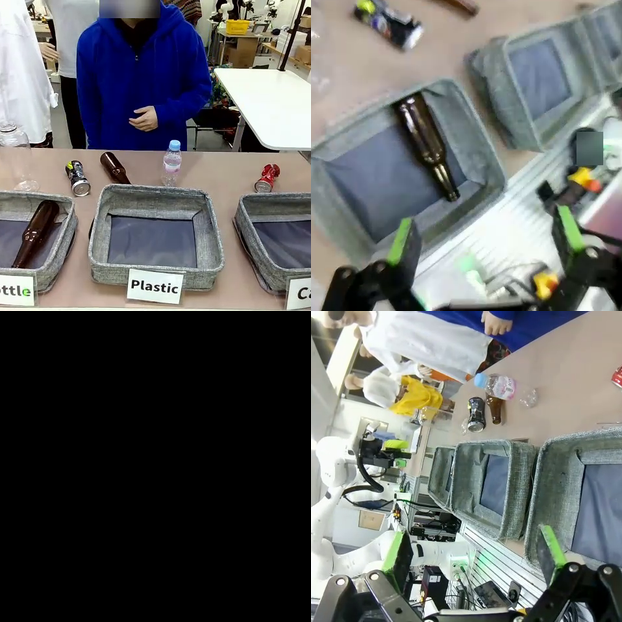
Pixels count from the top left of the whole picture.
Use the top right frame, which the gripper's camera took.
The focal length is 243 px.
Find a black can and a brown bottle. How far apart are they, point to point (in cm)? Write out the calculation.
Black can: at (389, 21), depth ≈ 34.3 cm
Brown bottle: at (427, 144), depth ≈ 37.1 cm
Offset across the image ≈ 21.4 cm
Depth offset = 37.1 - 34.3 = 2.8 cm
Straight-line distance = √(offset across the image² + depth offset²) = √(21.4² + 2.8²) = 21.6 cm
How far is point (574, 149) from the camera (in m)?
0.796
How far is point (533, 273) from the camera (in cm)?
73.4
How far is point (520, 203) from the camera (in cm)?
70.2
